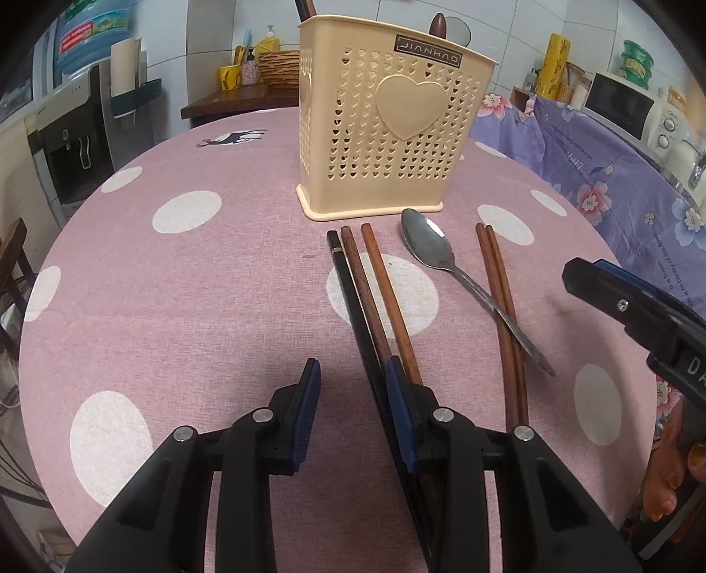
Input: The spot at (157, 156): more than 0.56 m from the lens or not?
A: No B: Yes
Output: A
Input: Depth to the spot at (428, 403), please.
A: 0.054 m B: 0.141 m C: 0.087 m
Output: C
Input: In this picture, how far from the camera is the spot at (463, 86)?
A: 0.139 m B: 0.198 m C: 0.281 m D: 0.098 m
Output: A
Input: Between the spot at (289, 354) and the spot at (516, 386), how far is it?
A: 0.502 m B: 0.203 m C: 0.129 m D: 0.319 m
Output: C
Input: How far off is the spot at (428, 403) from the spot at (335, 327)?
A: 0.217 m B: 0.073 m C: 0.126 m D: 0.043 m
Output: B
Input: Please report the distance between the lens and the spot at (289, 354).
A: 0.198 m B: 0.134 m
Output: B
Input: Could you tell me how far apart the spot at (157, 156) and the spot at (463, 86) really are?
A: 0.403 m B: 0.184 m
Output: A
